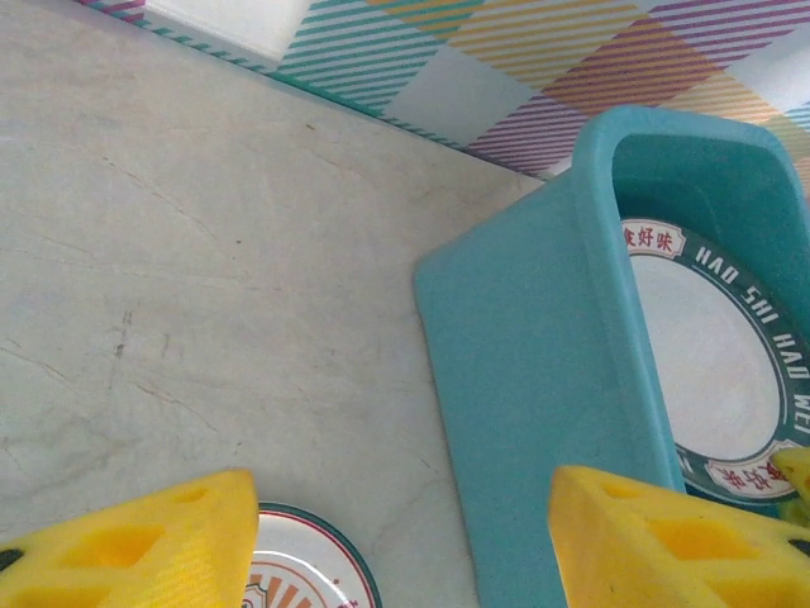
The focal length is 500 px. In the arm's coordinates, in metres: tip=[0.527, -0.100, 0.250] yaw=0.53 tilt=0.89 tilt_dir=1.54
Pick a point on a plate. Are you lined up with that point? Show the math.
Plate: pixel (729, 351)
Going straight down, the gripper lands at: (183, 459)
Error right in the picture ~ 0.307 m
Error up in the picture ~ 0.063 m
Picture right, in the arm's axes = (cos(yaw), sin(yaw)) = (cos(0.53), sin(0.53)) = (0.863, 0.506)
Picture up, in the arm's axes = (-sin(yaw), cos(yaw)) = (-0.506, 0.863)
Move = error right * picture right + error up * picture up = 0.307 * (0.863, 0.506) + 0.063 * (-0.506, 0.863) = (0.233, 0.210) m
Goal = tip + move = (0.527, -0.100) + (0.233, 0.210) = (0.760, 0.110) m
Length of the move = sqrt(0.233**2 + 0.210**2) = 0.314 m
Lined up (within 0.02 m)? 0.314 >= 0.02, so no
